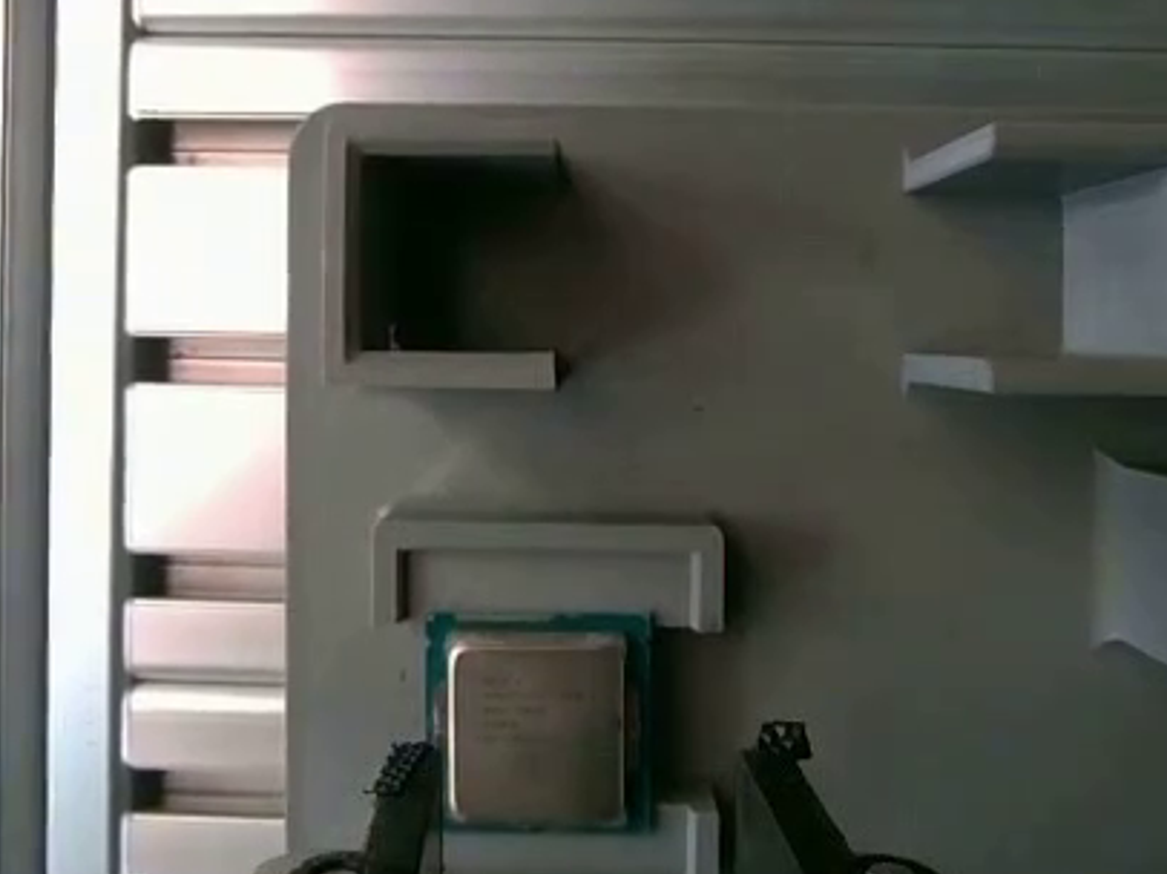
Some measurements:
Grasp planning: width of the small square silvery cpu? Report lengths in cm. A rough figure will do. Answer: about 3 centimetres
